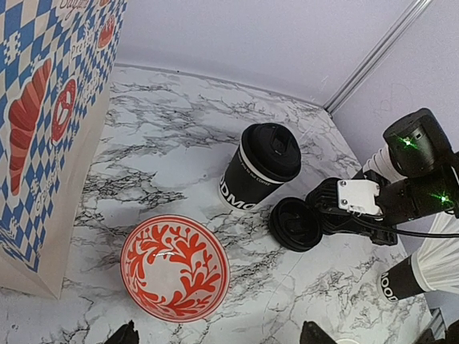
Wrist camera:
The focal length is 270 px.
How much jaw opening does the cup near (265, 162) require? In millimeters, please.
75
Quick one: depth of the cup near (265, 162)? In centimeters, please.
31.6
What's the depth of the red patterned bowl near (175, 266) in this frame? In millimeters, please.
306
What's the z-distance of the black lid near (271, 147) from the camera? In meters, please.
0.325
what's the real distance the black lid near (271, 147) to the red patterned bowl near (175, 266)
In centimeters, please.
18.3
